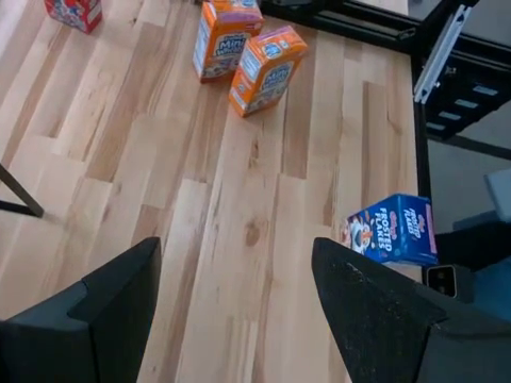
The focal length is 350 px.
What's the fingertip-to-target distance if the target is the planks seen at (234, 277) (cm)? Answer in a sentence.
The gap from the gripper tips to the planks seen at (234, 277) is around 34.7 centimeters.
